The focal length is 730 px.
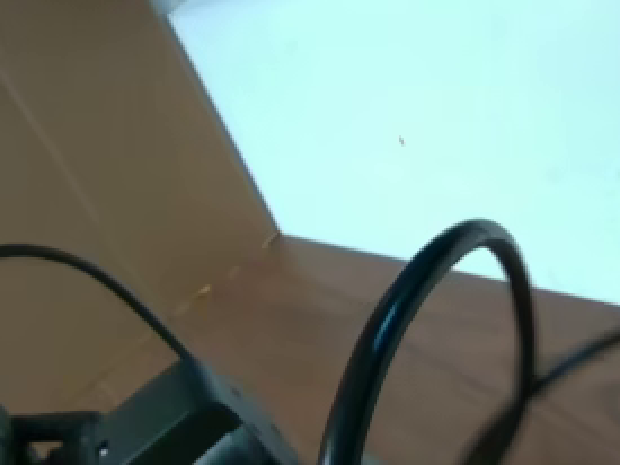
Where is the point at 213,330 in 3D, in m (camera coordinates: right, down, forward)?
(-0.126, 0.129, 0.953)

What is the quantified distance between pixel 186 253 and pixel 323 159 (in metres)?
0.261

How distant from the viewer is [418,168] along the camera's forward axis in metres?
0.782

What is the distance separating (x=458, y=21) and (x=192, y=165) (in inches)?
19.81

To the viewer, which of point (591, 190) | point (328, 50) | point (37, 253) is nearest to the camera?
point (591, 190)

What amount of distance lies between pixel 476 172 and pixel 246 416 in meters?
0.497

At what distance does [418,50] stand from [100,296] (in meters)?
0.541

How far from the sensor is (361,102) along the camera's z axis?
0.792 meters

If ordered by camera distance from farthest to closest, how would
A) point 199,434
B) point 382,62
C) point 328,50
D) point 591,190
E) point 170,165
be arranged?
point 170,165 → point 328,50 → point 382,62 → point 591,190 → point 199,434

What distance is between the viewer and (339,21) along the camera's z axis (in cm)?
75.0

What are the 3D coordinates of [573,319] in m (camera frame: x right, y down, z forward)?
(0.244, 0.081, 0.673)

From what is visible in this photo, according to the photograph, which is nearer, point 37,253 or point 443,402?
point 443,402

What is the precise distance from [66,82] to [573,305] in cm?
65.1

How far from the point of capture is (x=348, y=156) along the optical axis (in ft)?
2.849

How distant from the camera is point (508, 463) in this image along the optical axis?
22.22 inches

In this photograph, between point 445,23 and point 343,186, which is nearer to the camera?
point 445,23

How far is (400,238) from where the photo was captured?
883mm

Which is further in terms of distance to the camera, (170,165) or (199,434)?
(170,165)

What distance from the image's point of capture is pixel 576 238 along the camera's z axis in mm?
662

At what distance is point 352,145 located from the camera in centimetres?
84.9

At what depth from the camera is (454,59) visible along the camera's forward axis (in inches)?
25.88

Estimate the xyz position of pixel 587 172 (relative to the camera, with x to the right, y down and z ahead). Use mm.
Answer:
(232, -49, 613)

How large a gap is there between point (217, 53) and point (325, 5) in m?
0.248
